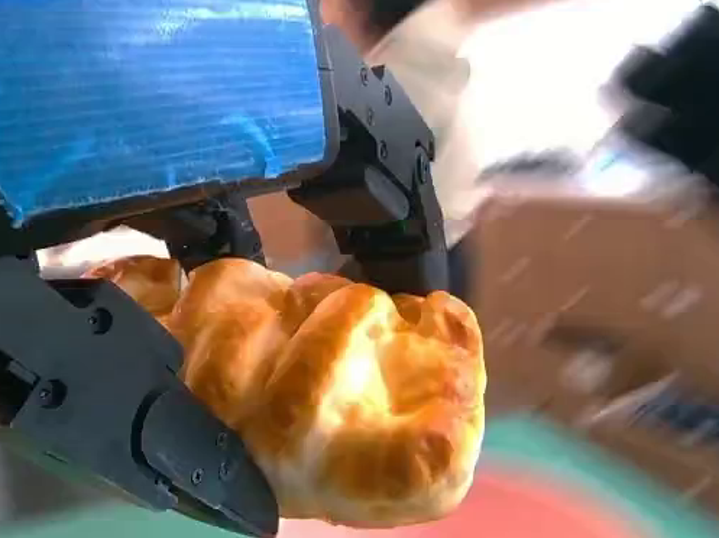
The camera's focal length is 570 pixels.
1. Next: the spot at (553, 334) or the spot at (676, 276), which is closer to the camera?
the spot at (676, 276)
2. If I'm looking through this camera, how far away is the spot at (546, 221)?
around 229 cm
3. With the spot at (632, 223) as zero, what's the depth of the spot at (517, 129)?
around 44 cm
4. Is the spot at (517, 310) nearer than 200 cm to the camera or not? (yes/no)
no
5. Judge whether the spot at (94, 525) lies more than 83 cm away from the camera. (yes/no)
no
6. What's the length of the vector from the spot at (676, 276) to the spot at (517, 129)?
around 89 cm
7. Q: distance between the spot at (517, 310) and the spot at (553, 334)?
around 19 cm
